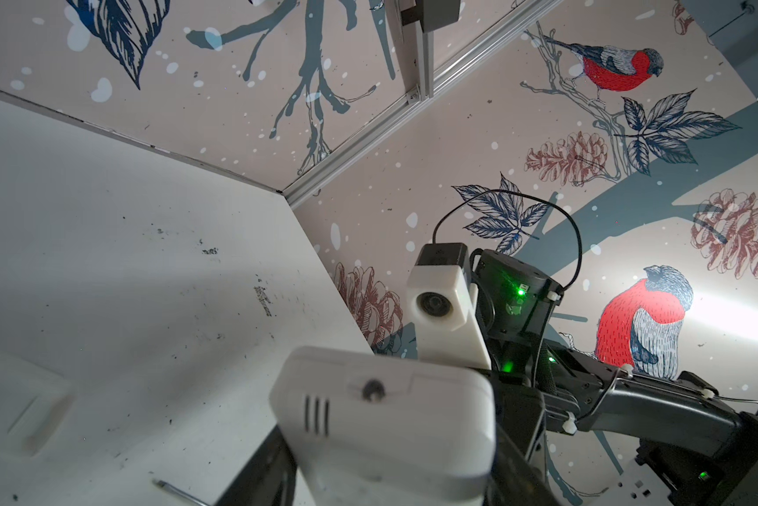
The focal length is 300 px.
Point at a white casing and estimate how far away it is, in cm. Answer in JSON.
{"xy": [449, 337], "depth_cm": 18.9}
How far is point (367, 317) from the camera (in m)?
0.770
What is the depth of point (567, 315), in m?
0.682
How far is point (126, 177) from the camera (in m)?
0.322
